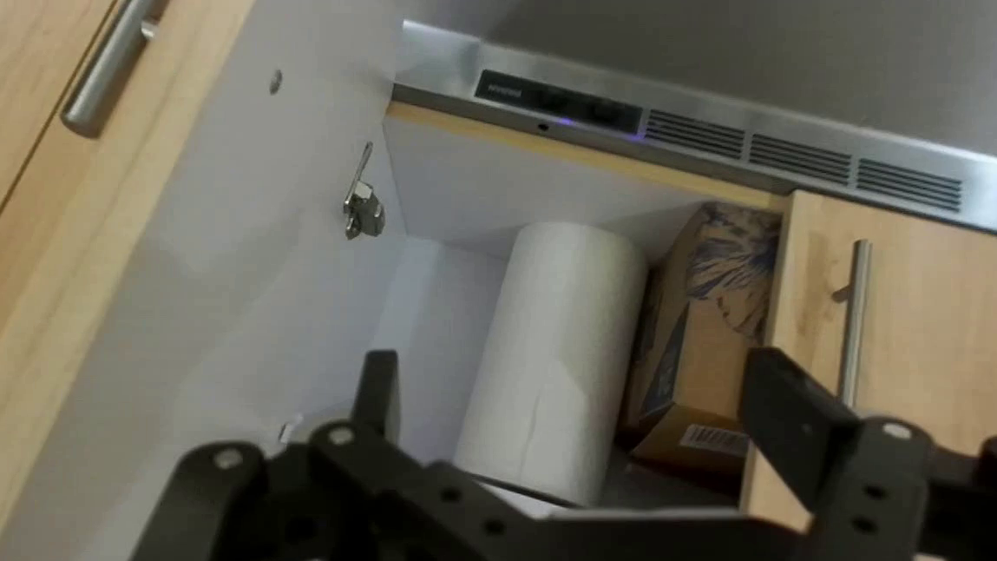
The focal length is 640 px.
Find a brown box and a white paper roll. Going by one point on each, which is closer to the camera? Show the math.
Brown box: pixel (707, 296), depth ≈ 55.0 cm
White paper roll: pixel (545, 398), depth ≈ 65.1 cm
Compare the depths: 55.0 < 65.1
Closer to the camera: brown box
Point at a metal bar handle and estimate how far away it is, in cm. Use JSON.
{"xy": [862, 248], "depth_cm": 50.9}
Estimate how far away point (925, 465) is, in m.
0.107
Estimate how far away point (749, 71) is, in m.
0.541
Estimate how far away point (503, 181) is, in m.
0.623
